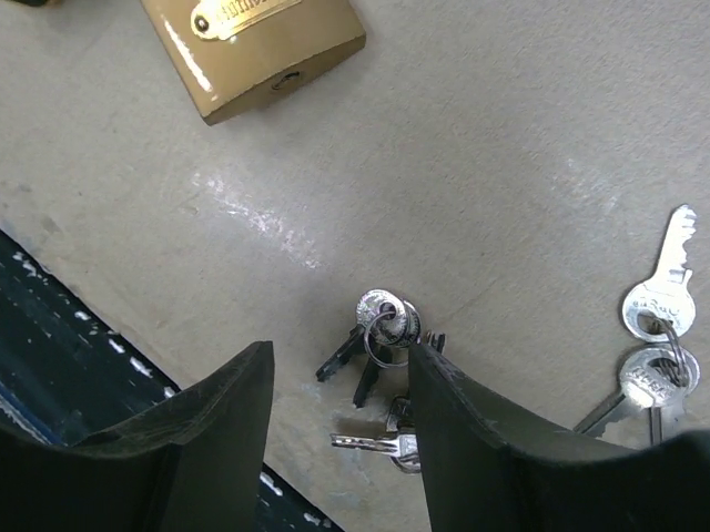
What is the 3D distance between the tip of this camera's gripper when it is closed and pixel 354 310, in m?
0.026

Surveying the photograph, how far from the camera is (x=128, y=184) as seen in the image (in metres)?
0.188

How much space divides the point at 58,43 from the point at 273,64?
0.107 m

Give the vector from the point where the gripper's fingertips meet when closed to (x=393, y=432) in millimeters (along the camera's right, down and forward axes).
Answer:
(19, 32, 24)

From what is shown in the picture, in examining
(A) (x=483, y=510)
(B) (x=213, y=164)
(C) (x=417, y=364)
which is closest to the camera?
(A) (x=483, y=510)

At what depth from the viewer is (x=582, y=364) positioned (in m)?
0.152

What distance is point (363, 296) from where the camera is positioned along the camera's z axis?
16.8cm

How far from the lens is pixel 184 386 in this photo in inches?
7.68

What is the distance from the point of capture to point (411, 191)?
15.9cm

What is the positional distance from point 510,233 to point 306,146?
7.4 cm

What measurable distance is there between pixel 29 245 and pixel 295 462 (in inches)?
5.84

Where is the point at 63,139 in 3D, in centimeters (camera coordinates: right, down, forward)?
(-11.9, -5.2, 19.3)

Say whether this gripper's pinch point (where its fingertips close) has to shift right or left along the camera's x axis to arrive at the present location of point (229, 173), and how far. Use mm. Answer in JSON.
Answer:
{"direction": "left", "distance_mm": 41}

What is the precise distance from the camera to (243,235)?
177 millimetres

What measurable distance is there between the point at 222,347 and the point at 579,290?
0.424 feet

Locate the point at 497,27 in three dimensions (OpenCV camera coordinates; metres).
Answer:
(0.042, -0.071, 0.145)

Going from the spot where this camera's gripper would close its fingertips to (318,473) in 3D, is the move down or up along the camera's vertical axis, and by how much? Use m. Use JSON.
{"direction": "down", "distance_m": 0.052}

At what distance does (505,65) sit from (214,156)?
103 mm

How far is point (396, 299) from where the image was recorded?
6.50 inches

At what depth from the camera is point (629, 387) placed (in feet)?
0.488

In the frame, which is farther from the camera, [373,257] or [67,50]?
[67,50]

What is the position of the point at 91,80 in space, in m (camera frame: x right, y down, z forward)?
(-0.103, -0.072, 0.185)

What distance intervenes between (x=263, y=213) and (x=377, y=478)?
0.106m

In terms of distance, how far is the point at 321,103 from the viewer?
16.2 centimetres

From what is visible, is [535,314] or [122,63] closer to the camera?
[535,314]

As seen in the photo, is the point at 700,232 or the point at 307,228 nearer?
the point at 700,232

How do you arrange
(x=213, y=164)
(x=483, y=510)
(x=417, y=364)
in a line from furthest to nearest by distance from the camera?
(x=213, y=164) > (x=417, y=364) > (x=483, y=510)
